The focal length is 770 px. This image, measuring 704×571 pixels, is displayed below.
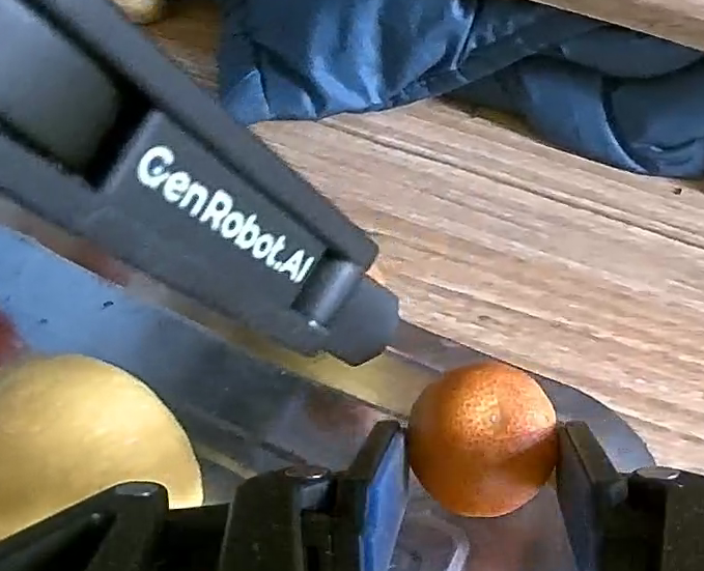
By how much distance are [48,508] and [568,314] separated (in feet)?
0.51

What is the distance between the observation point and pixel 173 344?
0.729ft

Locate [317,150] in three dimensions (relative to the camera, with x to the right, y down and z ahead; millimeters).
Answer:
(-13, -48, 274)

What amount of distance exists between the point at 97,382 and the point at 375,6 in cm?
16.8

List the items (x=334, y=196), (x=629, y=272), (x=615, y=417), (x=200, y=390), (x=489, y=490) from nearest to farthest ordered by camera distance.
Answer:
1. (x=489, y=490)
2. (x=615, y=417)
3. (x=200, y=390)
4. (x=629, y=272)
5. (x=334, y=196)

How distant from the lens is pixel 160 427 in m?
0.16

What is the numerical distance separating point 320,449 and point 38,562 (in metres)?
0.13

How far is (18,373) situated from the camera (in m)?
0.16

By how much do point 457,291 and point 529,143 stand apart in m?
0.07

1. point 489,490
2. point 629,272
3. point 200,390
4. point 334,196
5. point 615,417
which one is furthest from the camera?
point 334,196

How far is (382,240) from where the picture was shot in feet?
0.81

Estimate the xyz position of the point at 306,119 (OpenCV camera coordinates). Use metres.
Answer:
(-0.018, -0.061, 0.284)

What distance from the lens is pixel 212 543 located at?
0.09 meters

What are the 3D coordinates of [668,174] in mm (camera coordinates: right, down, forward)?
(111, -39, 255)

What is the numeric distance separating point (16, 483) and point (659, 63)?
0.23 meters

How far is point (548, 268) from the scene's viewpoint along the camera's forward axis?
236 millimetres

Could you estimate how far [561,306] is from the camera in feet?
0.74

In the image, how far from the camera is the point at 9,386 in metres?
0.16

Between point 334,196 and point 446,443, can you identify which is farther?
point 334,196

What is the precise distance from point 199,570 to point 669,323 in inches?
6.84

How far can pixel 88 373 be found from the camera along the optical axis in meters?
0.16

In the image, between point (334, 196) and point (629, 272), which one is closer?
point (629, 272)

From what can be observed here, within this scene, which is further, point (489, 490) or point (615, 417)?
point (615, 417)
